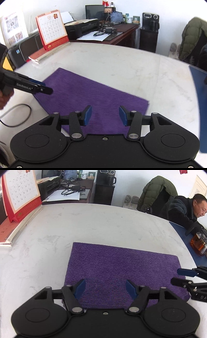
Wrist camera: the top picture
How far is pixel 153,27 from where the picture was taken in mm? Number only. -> 1223
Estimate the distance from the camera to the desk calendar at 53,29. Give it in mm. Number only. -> 465
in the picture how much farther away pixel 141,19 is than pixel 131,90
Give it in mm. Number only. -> 1126
